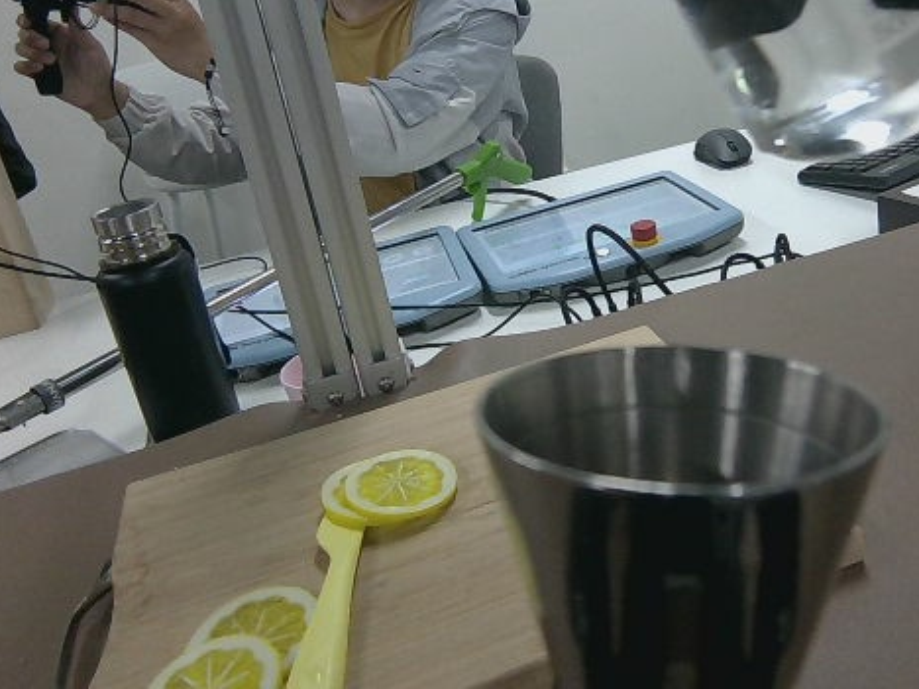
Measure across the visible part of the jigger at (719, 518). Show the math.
Real size ~ 7.3 cm
Edges: (509, 518), (855, 518)
Apparent size = 855 - 509 = 346 px
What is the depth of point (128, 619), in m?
0.415
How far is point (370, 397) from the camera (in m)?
0.595
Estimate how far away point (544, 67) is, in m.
1.657
